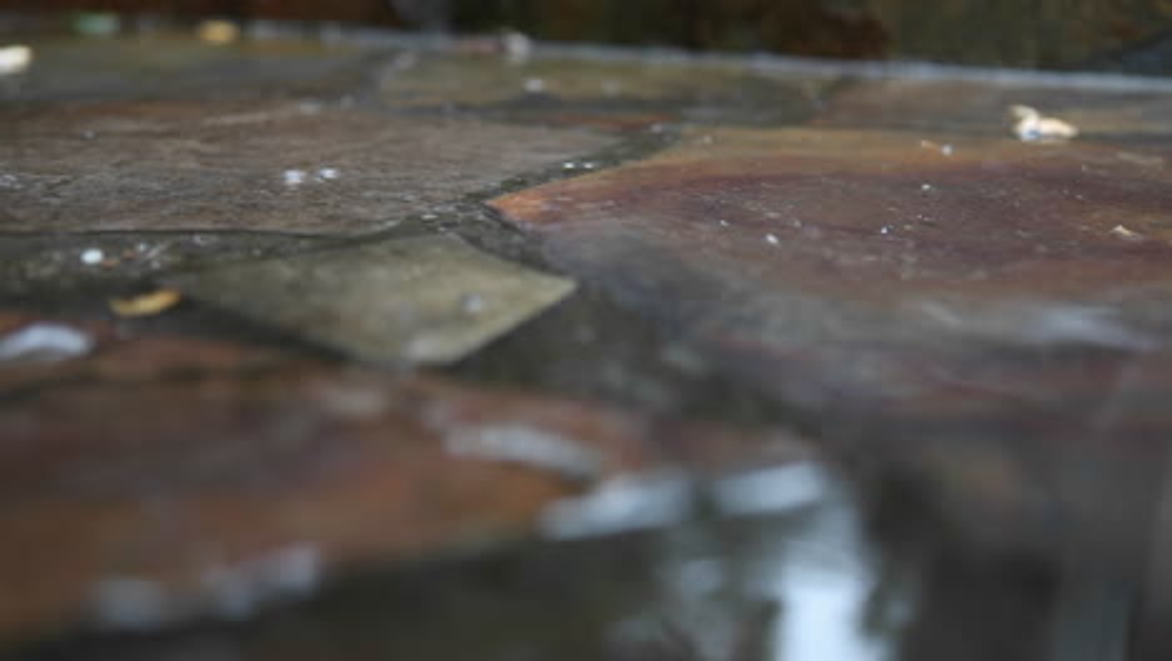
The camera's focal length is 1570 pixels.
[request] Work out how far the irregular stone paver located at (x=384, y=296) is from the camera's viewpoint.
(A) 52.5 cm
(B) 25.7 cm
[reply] A
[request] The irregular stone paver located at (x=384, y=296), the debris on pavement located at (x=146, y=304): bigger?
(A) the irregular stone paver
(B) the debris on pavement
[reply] A
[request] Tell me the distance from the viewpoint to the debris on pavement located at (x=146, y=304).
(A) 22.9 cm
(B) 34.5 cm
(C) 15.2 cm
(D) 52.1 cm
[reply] D
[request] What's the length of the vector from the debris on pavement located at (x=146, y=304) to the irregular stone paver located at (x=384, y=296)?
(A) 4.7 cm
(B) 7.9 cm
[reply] B
